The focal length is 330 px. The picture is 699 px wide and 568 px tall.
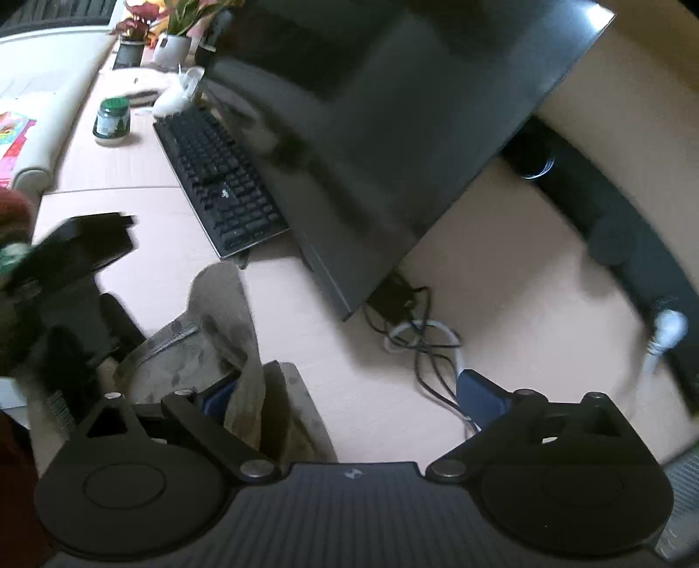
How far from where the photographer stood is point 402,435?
0.335m

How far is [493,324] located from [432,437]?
0.151m

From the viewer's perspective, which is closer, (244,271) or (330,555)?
(330,555)

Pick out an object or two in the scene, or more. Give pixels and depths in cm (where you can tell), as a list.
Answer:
- keyboard (218, 179): 36.3 cm
- worktop (502, 284)

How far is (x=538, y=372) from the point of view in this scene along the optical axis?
321mm

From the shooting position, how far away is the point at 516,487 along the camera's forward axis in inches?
1.89

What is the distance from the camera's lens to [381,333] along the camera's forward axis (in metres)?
0.397

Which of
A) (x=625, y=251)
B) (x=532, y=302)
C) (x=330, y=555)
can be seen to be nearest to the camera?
(x=330, y=555)

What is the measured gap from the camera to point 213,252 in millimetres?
336

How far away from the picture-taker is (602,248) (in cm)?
25.8

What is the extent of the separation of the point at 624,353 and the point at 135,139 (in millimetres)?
660

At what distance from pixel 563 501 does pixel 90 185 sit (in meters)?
0.461

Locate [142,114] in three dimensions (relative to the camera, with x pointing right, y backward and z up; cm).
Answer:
(-34.3, -38.5, 29.2)

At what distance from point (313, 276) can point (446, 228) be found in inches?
7.15

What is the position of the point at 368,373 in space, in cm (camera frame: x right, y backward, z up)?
(1.6, -36.0, -8.7)

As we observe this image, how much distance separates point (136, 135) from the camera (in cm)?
35.7

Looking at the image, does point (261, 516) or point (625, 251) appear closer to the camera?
point (261, 516)

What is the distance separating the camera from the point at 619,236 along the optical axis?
0.241 m
